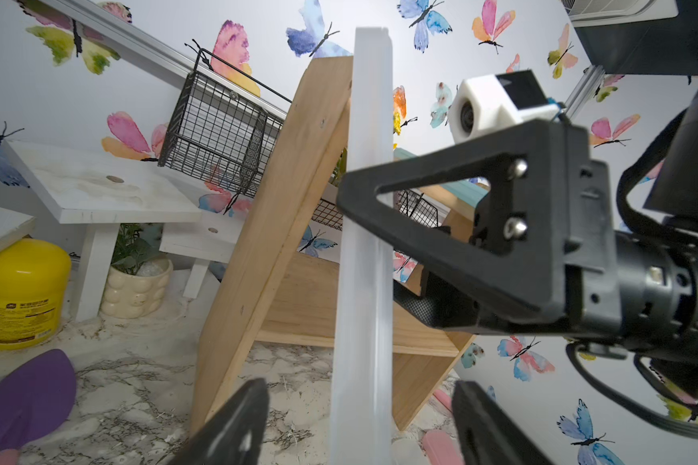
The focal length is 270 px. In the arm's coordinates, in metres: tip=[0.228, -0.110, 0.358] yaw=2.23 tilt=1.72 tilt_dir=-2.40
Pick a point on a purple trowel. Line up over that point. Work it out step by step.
Purple trowel: pixel (39, 397)
Going straight down, the gripper lands: below the image
Offset right in the image ~ -0.243 m
Offset up in the image ~ 0.173 m
Image right, in the arm's axes = (cos(yaw), sin(yaw)) = (cos(2.23), sin(2.23)) = (-0.612, 0.790)
Image up, in the arm's axes = (-sin(yaw), cos(yaw)) = (-0.790, -0.612)
Move = offset right * image right + offset up * image up = -0.243 * (-0.612, 0.790) + 0.173 * (-0.790, -0.612) = (0.012, -0.298) m
Goal = tip + move = (0.228, -0.110) + (0.012, -0.298) = (0.240, -0.408) m
Length of the move = sqrt(0.012**2 + (-0.298)**2) = 0.298 m
Lined up before moving (within 0.02 m)? 0.298 >= 0.02, so no
